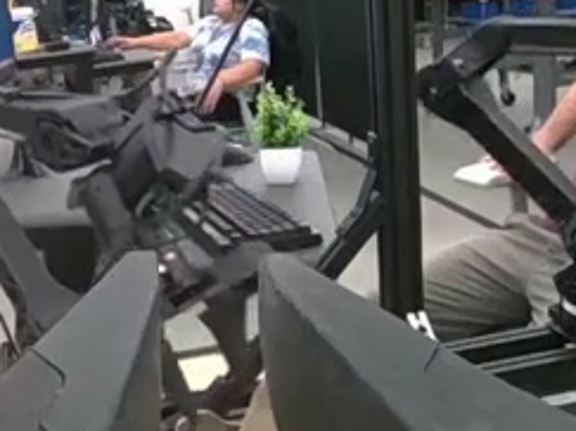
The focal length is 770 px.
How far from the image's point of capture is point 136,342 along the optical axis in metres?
0.079

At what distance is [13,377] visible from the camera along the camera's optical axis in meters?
0.067

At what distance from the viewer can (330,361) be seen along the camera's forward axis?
0.080 m

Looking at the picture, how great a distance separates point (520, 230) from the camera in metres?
1.726

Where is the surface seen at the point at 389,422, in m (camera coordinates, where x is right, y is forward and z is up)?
(0.008, 0.069, -0.017)

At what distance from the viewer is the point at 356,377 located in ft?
0.245

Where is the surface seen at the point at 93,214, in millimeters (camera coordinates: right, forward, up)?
(-160, 617, 0)

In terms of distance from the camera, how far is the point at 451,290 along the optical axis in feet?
5.351

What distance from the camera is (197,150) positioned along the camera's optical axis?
23.60 inches

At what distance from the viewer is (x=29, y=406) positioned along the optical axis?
63 mm

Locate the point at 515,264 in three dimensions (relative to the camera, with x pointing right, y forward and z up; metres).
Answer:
(0.429, 1.633, -0.089)

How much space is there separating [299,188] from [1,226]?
26.91 inches

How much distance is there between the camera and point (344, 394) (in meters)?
0.078
